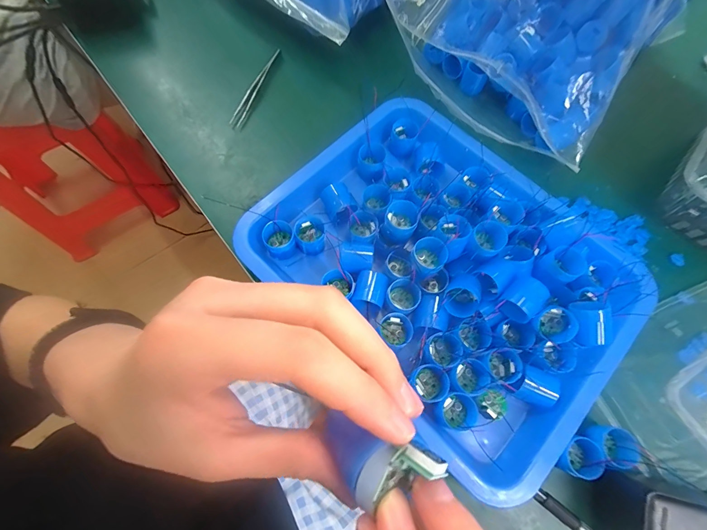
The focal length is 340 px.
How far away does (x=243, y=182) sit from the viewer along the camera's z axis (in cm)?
37.2

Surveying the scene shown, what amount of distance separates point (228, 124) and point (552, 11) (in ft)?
1.29

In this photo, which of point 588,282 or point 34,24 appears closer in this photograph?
point 588,282

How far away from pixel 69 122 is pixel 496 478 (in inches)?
38.40

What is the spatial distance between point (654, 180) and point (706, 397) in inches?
9.44

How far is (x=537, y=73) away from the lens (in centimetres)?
37.7

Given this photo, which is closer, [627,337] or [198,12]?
[627,337]

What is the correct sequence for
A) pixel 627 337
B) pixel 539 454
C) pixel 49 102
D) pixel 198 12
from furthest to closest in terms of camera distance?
pixel 49 102, pixel 198 12, pixel 627 337, pixel 539 454

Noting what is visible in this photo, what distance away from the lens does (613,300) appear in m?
0.31

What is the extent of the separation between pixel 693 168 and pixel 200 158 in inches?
20.07

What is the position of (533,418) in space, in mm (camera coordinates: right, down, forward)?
(154, 131, 290)

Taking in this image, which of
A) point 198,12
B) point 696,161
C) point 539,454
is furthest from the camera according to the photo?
point 198,12

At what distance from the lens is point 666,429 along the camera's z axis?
0.29 meters

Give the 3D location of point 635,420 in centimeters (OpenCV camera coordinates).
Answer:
(24.4, 13.5, 29.3)

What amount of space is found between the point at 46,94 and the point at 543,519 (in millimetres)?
931

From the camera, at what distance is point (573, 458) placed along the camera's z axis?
0.28 m

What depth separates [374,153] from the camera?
369 millimetres

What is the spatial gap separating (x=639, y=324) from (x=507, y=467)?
6.80 inches

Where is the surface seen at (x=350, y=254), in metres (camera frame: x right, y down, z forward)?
(-0.003, -0.010, 0.320)

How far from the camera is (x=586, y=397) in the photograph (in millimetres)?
279

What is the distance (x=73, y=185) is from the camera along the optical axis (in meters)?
1.11

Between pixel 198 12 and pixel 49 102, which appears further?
pixel 49 102

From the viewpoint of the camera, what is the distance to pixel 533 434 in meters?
0.28
